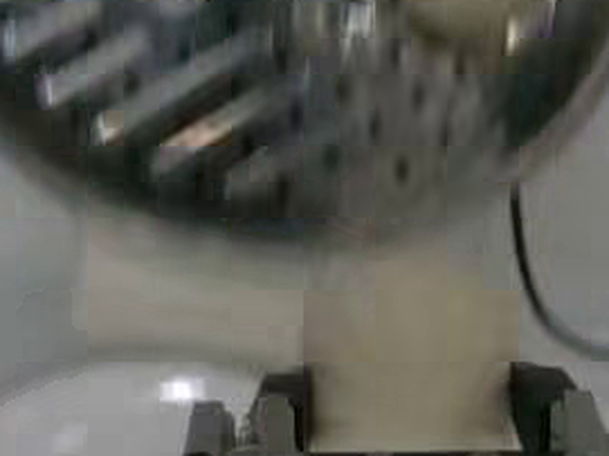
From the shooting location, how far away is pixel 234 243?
244mm

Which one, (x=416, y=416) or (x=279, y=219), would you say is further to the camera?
(x=279, y=219)

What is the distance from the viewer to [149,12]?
0.31 metres

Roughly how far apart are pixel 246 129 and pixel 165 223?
8.5 cm

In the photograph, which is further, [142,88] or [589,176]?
[589,176]

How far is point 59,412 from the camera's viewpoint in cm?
42.3

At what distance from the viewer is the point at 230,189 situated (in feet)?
1.03

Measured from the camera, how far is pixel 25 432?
0.42 metres

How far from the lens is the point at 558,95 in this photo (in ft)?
0.89

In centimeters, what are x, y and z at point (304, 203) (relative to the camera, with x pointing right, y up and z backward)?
(0.1, 1.1, -31.8)

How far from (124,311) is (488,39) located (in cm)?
19.1

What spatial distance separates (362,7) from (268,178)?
0.09m

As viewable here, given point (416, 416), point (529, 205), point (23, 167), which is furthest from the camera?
point (529, 205)

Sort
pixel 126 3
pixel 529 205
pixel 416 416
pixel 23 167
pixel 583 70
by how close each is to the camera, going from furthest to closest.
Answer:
pixel 529 205
pixel 126 3
pixel 583 70
pixel 23 167
pixel 416 416

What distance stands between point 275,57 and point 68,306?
20.8cm

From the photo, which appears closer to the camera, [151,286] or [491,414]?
[491,414]

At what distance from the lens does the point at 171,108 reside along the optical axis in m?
0.31

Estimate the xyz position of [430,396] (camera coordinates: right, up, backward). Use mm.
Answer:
(37, -48, -212)

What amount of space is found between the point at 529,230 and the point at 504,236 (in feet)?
0.06

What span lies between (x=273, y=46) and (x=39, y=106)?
0.317 feet

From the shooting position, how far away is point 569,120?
10.05 inches

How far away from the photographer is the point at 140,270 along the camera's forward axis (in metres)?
0.25

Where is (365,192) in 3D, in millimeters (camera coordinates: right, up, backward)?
(27, 16, -322)
